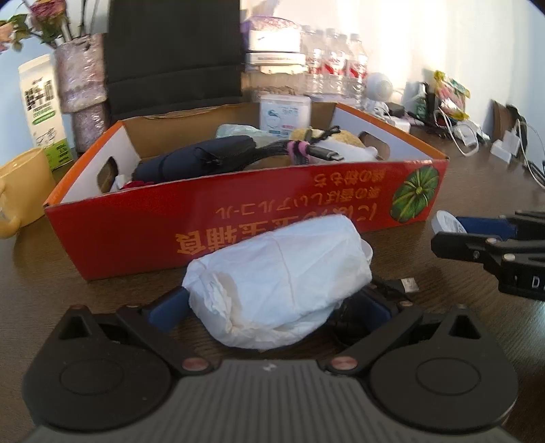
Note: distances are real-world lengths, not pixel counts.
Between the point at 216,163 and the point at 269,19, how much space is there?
35.3 cm

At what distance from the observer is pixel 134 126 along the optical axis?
0.983 feet

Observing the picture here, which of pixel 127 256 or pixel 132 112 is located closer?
pixel 127 256

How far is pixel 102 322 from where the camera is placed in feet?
0.25

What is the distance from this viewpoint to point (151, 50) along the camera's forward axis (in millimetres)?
341

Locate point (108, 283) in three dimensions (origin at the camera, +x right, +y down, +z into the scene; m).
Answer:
(-0.124, 0.043, 0.164)

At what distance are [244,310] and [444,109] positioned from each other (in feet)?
2.92

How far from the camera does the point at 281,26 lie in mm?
353

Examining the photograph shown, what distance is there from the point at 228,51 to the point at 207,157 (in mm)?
321

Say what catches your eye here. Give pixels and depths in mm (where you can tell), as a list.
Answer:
- red cardboard box (143, 234): 151 mm
- dark pouch (194, 161): 201 mm
- USB cable plug (407, 284)

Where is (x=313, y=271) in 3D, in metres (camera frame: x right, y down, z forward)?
(0.021, 0.021, 0.120)

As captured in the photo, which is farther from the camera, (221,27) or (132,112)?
(132,112)

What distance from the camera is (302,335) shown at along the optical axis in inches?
4.40

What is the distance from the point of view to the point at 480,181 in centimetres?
34.3

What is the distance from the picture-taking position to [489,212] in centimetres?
25.8

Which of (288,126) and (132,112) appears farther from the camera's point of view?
(132,112)

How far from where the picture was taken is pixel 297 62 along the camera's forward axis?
39.0cm

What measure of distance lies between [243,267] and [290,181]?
6.4cm
